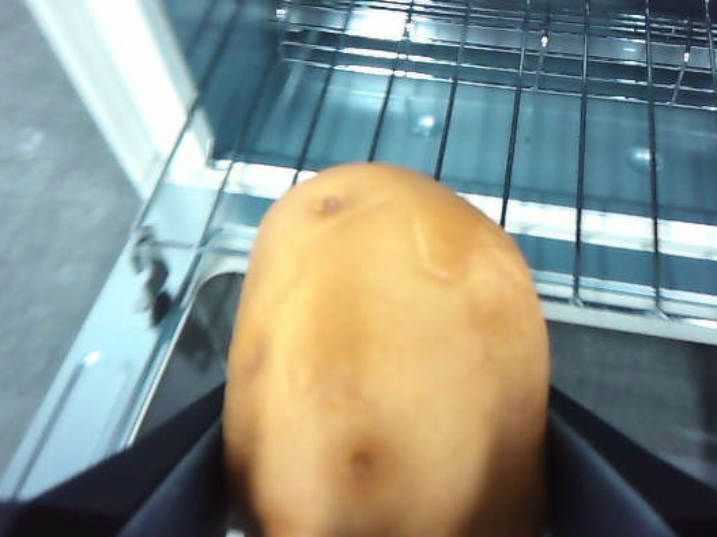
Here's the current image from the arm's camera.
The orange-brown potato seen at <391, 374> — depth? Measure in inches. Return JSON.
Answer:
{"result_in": 3.3}
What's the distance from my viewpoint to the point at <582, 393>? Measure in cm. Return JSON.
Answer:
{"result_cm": 23.9}
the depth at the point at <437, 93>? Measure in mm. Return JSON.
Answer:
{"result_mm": 302}
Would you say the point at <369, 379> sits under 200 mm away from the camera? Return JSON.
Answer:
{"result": true}
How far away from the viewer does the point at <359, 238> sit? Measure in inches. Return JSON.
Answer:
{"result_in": 3.6}
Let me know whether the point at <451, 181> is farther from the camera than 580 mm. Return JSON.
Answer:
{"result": false}
